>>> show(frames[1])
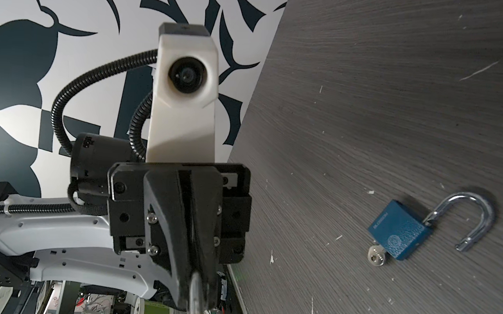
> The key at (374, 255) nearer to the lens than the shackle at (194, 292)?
no
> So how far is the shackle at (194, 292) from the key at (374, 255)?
21.7 cm
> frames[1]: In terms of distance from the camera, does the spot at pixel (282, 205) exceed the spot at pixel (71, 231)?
yes
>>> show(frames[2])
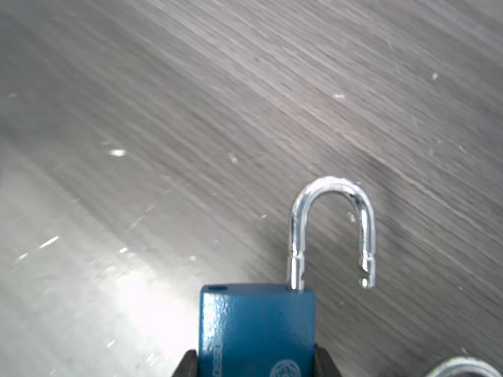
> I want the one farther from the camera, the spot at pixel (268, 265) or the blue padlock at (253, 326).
the spot at pixel (268, 265)
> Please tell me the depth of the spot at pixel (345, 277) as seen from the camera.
12.3 cm
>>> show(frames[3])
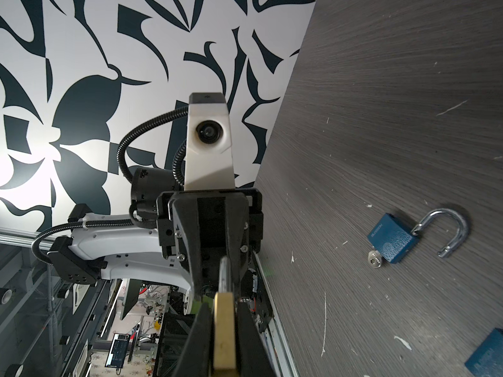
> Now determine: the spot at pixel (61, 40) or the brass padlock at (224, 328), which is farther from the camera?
the spot at pixel (61, 40)
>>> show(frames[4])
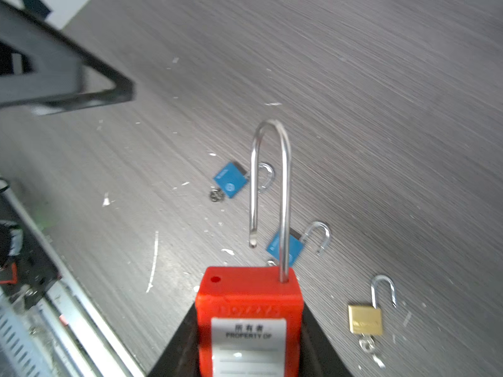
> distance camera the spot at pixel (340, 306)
25.9 cm
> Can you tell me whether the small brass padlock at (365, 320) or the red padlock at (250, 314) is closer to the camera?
the red padlock
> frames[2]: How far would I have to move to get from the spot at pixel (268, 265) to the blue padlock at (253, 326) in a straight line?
4.6 cm
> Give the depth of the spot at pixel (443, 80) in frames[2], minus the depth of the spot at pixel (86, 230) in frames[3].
-19.1 cm
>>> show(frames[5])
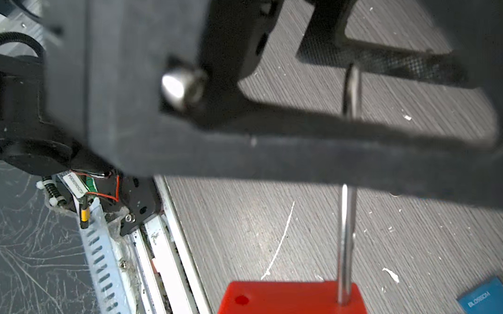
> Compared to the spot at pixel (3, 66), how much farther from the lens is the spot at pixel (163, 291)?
7.5 cm
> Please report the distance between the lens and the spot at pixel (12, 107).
28.6 cm
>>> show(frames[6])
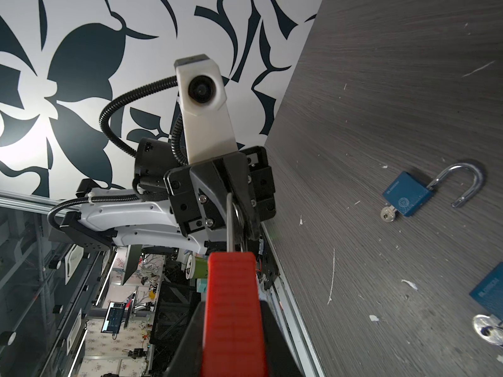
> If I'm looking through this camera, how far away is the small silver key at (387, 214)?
27.3 cm
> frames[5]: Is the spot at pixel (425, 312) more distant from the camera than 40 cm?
no
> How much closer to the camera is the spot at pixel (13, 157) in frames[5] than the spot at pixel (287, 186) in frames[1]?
12.3 cm
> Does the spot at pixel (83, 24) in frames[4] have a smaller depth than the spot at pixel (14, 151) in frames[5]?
no
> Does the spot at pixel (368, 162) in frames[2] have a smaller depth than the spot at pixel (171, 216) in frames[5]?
yes
